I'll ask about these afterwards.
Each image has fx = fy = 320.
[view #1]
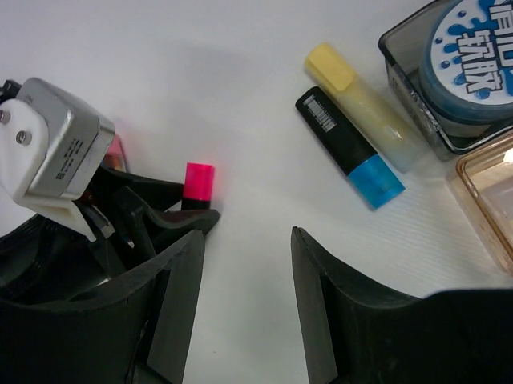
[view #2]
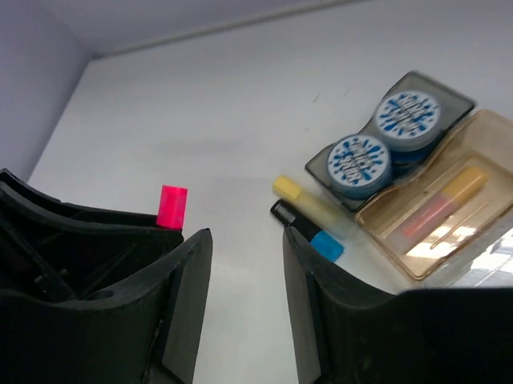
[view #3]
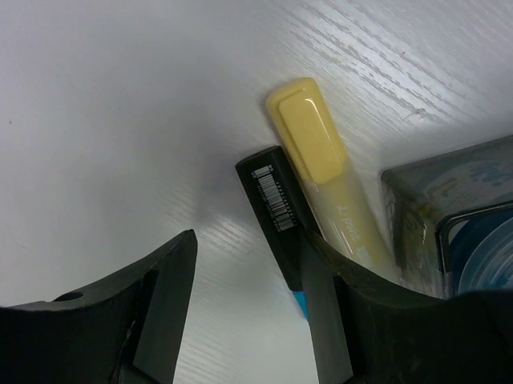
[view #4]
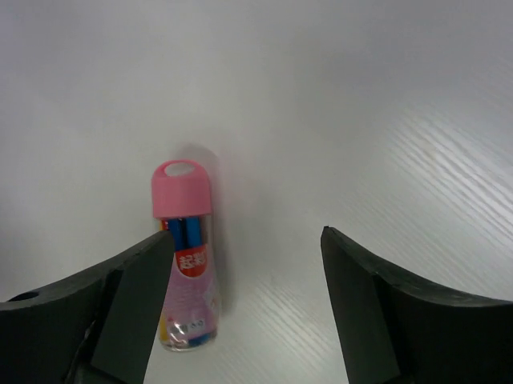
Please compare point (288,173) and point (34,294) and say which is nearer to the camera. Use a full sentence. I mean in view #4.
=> Measured from the camera, the closer of point (288,173) and point (34,294) is point (34,294).
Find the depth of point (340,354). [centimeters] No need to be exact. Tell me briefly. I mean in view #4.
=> Point (340,354) is at a depth of 23 centimeters.
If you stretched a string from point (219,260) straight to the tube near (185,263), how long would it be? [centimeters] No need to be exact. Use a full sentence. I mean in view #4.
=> The estimated distance from the tube near (185,263) to point (219,260) is 4 centimeters.
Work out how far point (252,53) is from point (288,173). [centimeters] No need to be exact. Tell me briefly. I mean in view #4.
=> Point (252,53) and point (288,173) are 9 centimeters apart.
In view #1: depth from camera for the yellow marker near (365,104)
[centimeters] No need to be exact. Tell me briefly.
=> The yellow marker near (365,104) sits 23 centimeters from the camera.
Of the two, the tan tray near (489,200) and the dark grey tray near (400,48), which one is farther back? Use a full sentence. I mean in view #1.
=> Of the tan tray near (489,200) and the dark grey tray near (400,48), the more distant from the viewpoint is the tan tray.
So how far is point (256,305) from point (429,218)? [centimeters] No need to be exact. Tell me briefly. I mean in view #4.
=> distance from point (256,305) to point (429,218) is roughly 14 centimeters
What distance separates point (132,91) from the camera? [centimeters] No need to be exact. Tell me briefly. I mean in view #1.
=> The camera sees point (132,91) at a depth of 33 centimeters.
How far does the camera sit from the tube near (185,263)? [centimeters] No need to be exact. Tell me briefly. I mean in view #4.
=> The tube near (185,263) sits 21 centimeters from the camera.
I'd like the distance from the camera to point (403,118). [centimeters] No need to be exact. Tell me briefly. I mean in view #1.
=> Looking through the camera, point (403,118) is about 22 centimeters away.
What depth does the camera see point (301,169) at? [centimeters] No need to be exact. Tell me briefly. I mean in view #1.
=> Point (301,169) appears at a camera distance of 26 centimeters.
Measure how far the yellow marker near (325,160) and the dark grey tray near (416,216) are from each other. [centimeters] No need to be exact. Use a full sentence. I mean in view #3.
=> The distance separating the yellow marker near (325,160) and the dark grey tray near (416,216) is roughly 4 centimeters.
